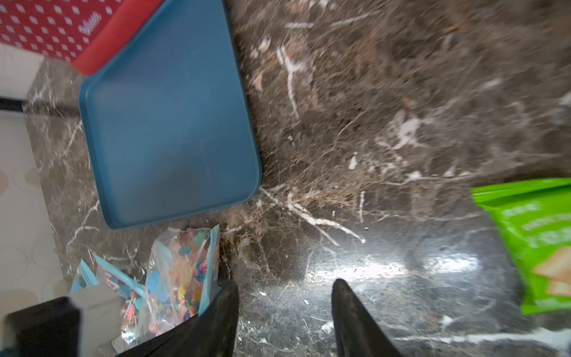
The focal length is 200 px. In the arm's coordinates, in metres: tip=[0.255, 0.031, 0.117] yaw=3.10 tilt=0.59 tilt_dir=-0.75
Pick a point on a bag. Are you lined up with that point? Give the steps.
Bag: at (182, 271)
Where the gripper would land: (337, 223)
Error right in the picture ≈ -0.216 m
Error up in the picture ≈ -0.094 m
Picture right, in the arm's axes = (cos(yaw), sin(yaw)) = (cos(3.10), sin(3.10)) = (-0.999, 0.042)
Picture up, in the arm's axes = (-sin(yaw), cos(yaw)) = (-0.042, -0.999)
Move = error right · picture right + error up · picture up = -0.216 · (-0.999, 0.042) + (-0.094) · (-0.042, -0.999) = (0.220, 0.085) m
Target = tip + move = (0.255, 0.031) + (0.220, 0.085) = (0.475, 0.116) m
Length of the move = √(0.220² + 0.085²) = 0.236 m
Lined up (within 0.02 m)? 0.236 ≥ 0.02, so no
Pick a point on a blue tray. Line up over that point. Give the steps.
Blue tray: at (167, 123)
Where the gripper would land: (337, 223)
Error right in the picture ≈ -0.243 m
Error up in the picture ≈ 0.104 m
Picture right, in the arm's axes = (cos(yaw), sin(yaw)) = (cos(3.10), sin(3.10)) = (-0.999, 0.042)
Picture up, in the arm's axes = (-sin(yaw), cos(yaw)) = (-0.042, -0.999)
Move = error right · picture right + error up · picture up = -0.243 · (-0.999, 0.042) + 0.104 · (-0.042, -0.999) = (0.238, -0.114) m
Target = tip + move = (0.255, 0.031) + (0.238, -0.114) = (0.493, -0.083) m
Length of the move = √(0.238² + (-0.114)²) = 0.264 m
Already lined up (within 0.02 m)? 0.264 ≥ 0.02, so no
